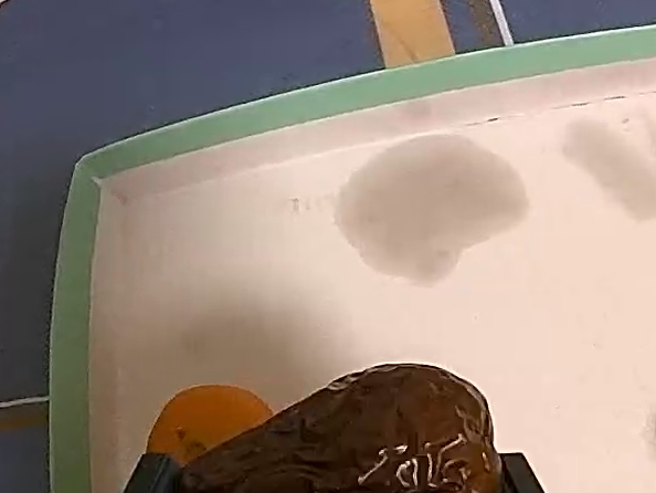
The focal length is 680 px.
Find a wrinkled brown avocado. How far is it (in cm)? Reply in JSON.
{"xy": [342, 464], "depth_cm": 9.8}
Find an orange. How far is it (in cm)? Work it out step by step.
Position in the image: (210, 415)
Endpoints: (146, 446), (250, 391)
Apparent size = sqrt((250 - 146)^2 + (446 - 391)^2) = 118 px
Actual size ≈ 3.2 cm
Distance = focal length * actual size / apparent size = 680 * 3.2 / 118 = 18.4 cm
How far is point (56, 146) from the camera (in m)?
0.260
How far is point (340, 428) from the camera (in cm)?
10.1
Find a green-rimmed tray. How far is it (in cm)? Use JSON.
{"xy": [72, 310], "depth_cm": 20.4}
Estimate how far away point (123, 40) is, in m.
0.272
